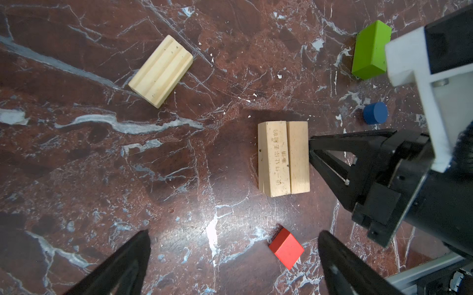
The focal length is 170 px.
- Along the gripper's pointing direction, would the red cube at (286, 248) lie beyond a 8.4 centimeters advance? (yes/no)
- No.
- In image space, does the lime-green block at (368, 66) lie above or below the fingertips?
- The lime-green block at (368, 66) appears above the fingertips in the frame.
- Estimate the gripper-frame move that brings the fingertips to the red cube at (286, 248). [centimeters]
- In the gripper's frame, the offset from the fingertips to the red cube at (286, 248) is 6.2 centimeters right, 10.1 centimeters down and 6.3 centimeters forward.
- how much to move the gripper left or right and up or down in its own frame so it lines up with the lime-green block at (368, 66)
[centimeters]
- The sideways and vertical offset from the gripper's axis to the lime-green block at (368, 66) is 18.7 centimeters right and 7.8 centimeters up.
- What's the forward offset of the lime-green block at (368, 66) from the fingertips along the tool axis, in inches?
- 7.3 inches forward.
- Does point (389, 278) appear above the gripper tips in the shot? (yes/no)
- No.
